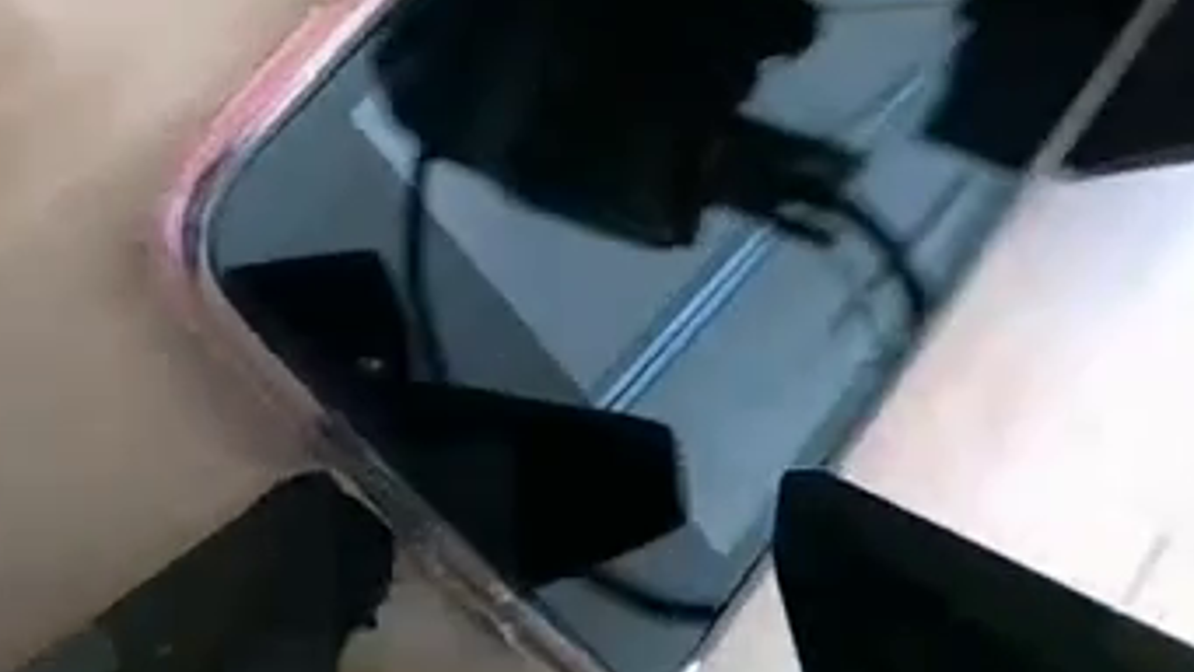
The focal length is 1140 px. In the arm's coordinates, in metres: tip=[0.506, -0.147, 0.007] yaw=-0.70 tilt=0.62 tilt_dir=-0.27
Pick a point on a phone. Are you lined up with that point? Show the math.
Phone: pixel (677, 243)
Where the gripper would land, going straight down: (560, 510)
Gap right in the image ≈ 0.014 m
Gap up in the image ≈ 0.025 m
Image right, in the arm's axes = (cos(yaw), sin(yaw)) = (cos(-0.70), sin(-0.70)) = (0.765, -0.644)
Image up, in the arm's axes = (-sin(yaw), cos(yaw)) = (0.644, 0.765)
Move = gap right * image right + gap up * image up = 0.014 * (0.765, -0.644) + 0.025 * (0.644, 0.765) = (0.027, 0.010) m
Goal = tip + move = (0.506, -0.147) + (0.027, 0.010) = (0.533, -0.137) m
Distance to move = sqrt(0.027^2 + 0.010^2) = 0.029 m
Lined up (within 0.02 m)? 0.029 >= 0.02, so no
